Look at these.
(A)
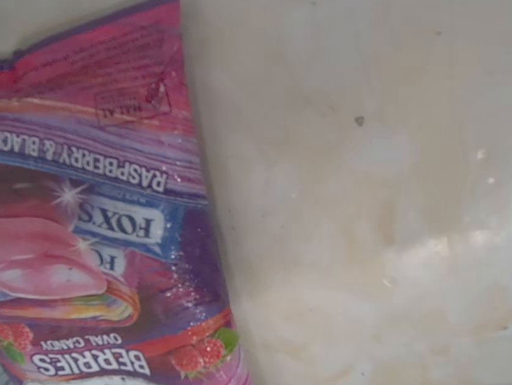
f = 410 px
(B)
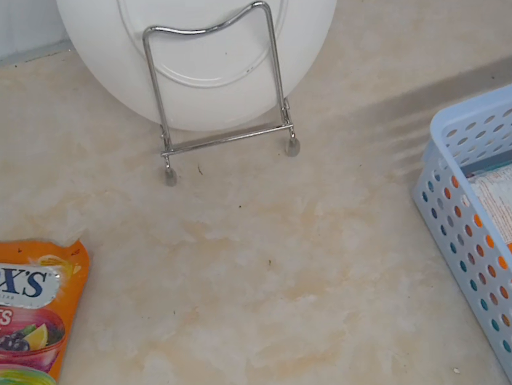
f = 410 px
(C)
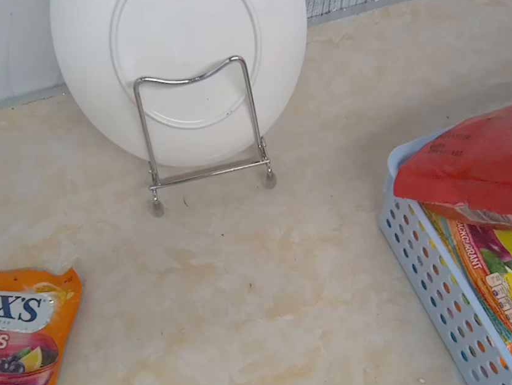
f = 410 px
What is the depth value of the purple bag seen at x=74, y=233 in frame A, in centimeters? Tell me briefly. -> The camera is 12.4 cm from the purple bag seen at x=74, y=233 in frame A.
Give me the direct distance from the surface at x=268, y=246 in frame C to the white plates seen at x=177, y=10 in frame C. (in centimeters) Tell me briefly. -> Best guess: 19.3 cm.
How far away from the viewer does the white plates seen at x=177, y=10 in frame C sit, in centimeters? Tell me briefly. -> It's about 30.6 cm away.
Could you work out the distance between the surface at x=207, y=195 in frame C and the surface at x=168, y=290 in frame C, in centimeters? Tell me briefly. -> ~9.6 cm
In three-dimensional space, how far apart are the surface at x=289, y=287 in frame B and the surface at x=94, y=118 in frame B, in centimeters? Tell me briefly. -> approx 24.2 cm
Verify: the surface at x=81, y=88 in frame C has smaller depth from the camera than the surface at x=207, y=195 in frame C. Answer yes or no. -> Yes
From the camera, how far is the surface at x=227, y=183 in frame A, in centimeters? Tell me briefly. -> Somewhere near 13.2 cm.
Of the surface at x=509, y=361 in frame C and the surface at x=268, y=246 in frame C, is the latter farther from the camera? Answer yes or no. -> Yes
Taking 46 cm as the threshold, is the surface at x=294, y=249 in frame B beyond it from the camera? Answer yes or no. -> No
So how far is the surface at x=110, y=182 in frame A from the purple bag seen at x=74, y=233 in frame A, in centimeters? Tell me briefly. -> The distance is about 2.2 cm.
